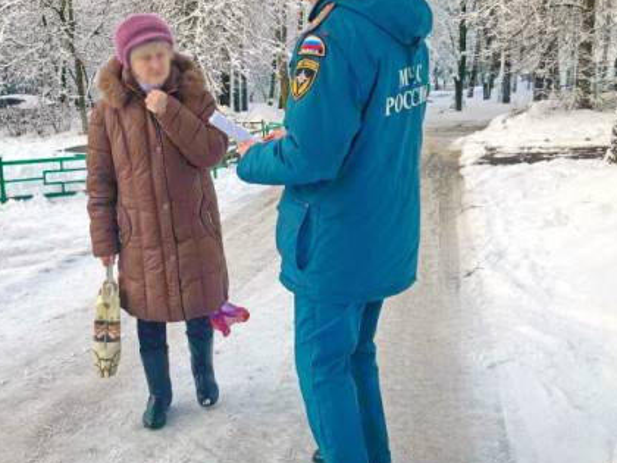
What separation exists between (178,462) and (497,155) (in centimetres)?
1386

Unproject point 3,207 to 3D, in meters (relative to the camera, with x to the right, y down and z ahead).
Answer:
(-5.03, -0.39, 10.50)

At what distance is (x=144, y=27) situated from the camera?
305 centimetres

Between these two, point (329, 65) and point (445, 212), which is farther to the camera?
point (445, 212)

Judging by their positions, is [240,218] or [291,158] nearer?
[291,158]

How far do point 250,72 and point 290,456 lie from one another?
15.8m

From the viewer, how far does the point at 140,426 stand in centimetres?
351

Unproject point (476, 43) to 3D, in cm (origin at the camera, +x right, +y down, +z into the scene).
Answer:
(1106, -1241, 4361)

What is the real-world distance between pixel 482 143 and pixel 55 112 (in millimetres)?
18707

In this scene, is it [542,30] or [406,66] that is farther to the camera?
[542,30]

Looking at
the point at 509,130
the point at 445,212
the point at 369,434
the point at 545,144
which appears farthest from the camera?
the point at 509,130

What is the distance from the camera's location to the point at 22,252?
772 cm

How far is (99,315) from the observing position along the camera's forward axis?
10.9 ft

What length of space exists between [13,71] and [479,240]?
24283mm

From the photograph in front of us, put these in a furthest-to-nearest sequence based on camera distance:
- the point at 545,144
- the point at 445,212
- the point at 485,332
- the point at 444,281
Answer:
1. the point at 545,144
2. the point at 445,212
3. the point at 444,281
4. the point at 485,332

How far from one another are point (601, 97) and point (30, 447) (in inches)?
959

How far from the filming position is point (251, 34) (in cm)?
1782

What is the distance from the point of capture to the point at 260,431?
3475 millimetres

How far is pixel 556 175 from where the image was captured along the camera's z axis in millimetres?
11447

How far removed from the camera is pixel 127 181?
10.7ft

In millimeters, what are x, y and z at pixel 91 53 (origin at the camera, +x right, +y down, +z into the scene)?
(-8565, -7027, 25211)

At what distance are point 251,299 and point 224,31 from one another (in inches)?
502

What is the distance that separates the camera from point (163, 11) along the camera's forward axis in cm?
1693
